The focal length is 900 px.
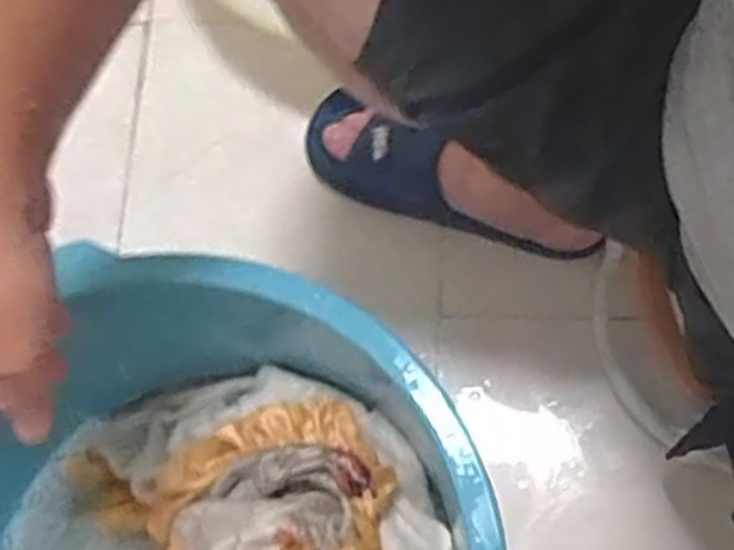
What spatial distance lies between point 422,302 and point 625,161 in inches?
13.98

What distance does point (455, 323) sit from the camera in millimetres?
803

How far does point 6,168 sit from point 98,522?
0.362 m

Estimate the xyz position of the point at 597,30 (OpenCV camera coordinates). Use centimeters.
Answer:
(11.4, -12.0, 43.8)

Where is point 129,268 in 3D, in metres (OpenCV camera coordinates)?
(-0.139, -0.003, 0.562)

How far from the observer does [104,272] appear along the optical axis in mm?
556

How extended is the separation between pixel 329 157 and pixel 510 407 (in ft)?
0.911

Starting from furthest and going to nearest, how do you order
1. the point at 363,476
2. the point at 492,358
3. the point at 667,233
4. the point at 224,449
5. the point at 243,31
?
the point at 243,31 > the point at 492,358 > the point at 224,449 > the point at 363,476 > the point at 667,233

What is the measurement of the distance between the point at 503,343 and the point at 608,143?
34.8 centimetres

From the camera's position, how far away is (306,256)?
0.831 metres

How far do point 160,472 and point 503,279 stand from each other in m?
0.345

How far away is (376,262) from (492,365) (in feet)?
0.466

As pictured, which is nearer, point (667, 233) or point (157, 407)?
point (667, 233)

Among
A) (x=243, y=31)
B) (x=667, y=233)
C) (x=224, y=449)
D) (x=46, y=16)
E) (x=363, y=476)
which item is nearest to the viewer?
(x=46, y=16)

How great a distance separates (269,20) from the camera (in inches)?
31.65

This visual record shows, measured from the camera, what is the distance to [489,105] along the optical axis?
0.460 meters

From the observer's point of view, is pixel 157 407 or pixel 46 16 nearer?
pixel 46 16

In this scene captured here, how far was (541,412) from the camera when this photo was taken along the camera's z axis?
764 mm

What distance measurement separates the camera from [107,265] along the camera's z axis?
55.7cm

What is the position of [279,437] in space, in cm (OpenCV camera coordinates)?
(-5.9, 11.3, 63.1)

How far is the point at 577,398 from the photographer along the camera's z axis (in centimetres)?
76.7

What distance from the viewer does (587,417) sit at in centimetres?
75.9

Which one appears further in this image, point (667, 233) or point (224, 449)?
point (224, 449)
